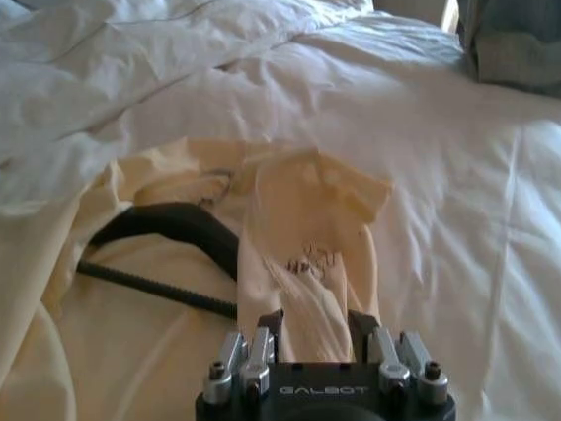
[request] which is nearer, the surface at (305, 126) or the surface at (384, 68)
[reply] surface at (305, 126)
[request] Depth of the surface at (229, 282) from the viewer? I need it in inches. No need to be exact. Number only.
[reply] 13
[request] How far does the surface at (441, 292) lie from the point of view of this shot? I need it in inches. No need to be exact. Number only.
[reply] 13
